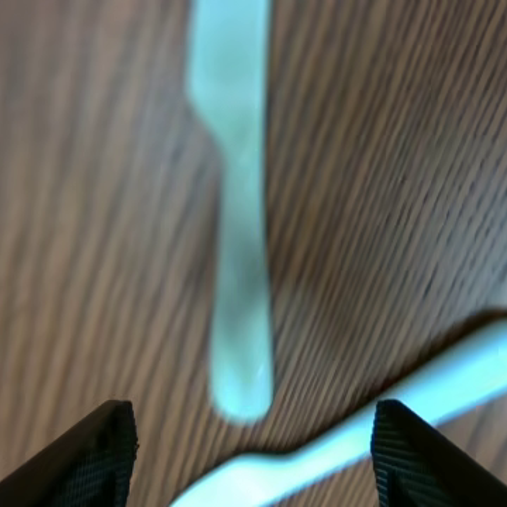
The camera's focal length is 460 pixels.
Query: Measured horizontally, which is nearer the left border of the photo: the mint-green plastic knife at column 211, row 69 or the translucent white plastic utensil at column 490, row 364?
Result: The mint-green plastic knife
Query: If the gripper must move toward the translucent white plastic utensil at column 490, row 364, should it shift left or right in the camera image?
Result: Right
